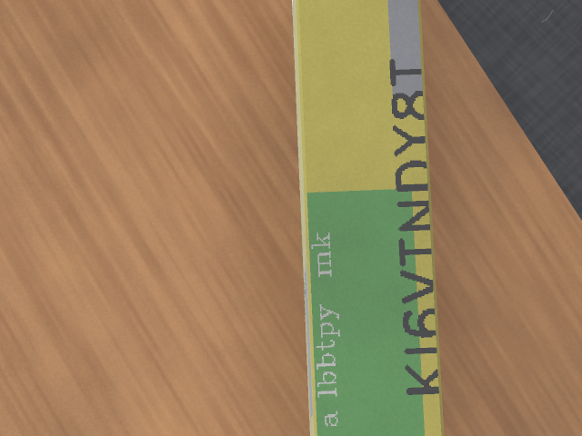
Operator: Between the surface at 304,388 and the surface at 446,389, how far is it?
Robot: It's about 4.7 cm.
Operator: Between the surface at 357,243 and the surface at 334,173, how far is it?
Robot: It's about 2.0 cm.
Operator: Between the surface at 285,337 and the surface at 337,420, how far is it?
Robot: It's about 9.7 cm.
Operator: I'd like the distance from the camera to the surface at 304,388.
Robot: Around 47.6 cm.
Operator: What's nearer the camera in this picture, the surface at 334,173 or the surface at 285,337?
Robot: The surface at 334,173 is closer.
